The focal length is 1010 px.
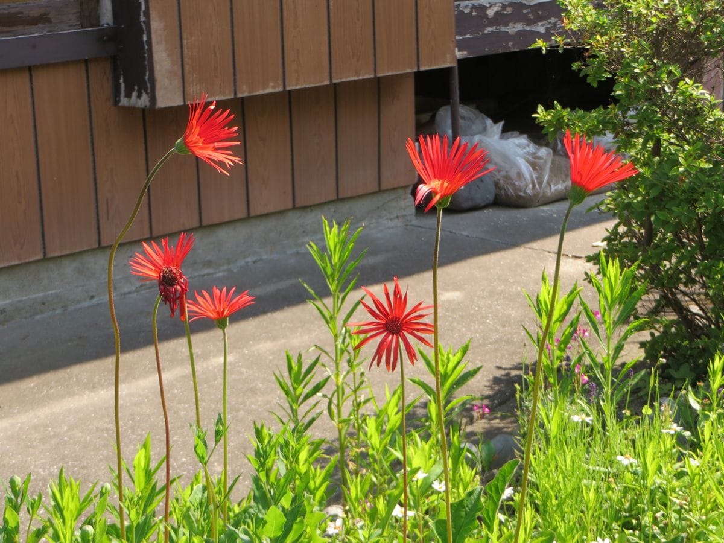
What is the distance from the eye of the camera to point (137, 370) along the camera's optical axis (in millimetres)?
4508

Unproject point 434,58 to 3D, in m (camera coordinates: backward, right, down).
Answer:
(-6.21, 0.45, -1.30)

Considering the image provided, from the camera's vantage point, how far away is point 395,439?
2.44 m

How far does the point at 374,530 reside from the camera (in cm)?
213

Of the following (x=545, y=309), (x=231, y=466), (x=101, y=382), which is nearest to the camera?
(x=545, y=309)

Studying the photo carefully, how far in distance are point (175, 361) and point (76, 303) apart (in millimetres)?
1008

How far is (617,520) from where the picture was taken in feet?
8.50

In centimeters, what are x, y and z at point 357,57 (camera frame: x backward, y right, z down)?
(-582, -3, -123)

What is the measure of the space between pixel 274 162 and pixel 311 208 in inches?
17.1

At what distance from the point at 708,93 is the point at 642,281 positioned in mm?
771

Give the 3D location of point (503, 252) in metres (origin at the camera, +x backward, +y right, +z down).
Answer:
(-6.16, 0.86, -0.12)

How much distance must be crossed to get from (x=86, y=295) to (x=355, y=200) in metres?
1.90

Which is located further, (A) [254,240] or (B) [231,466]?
(A) [254,240]

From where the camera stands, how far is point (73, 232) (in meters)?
5.23

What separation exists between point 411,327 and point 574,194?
33 centimetres

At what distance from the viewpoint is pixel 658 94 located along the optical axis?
3.83m

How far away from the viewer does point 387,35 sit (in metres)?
5.95

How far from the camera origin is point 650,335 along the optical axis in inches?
174

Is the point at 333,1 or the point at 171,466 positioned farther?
the point at 333,1

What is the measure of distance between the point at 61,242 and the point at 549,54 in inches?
264

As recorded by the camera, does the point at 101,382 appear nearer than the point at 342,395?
No

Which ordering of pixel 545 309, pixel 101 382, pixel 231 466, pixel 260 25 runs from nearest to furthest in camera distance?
pixel 545 309, pixel 231 466, pixel 101 382, pixel 260 25

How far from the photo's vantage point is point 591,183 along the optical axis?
148cm
